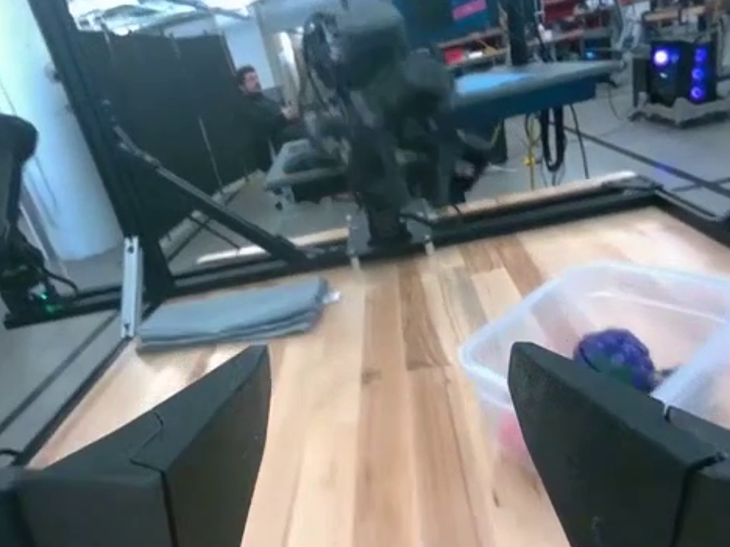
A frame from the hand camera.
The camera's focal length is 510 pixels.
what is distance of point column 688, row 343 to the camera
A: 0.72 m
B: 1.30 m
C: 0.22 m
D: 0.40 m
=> D
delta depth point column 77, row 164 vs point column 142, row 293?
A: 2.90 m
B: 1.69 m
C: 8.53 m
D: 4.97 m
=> A
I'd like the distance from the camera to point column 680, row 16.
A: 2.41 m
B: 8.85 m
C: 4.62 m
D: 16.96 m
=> C
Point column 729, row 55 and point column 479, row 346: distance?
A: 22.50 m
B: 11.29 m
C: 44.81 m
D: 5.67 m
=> D
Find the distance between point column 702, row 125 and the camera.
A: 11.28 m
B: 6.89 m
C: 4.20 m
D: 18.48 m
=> C
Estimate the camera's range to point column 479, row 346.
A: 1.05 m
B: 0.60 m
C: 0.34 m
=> C
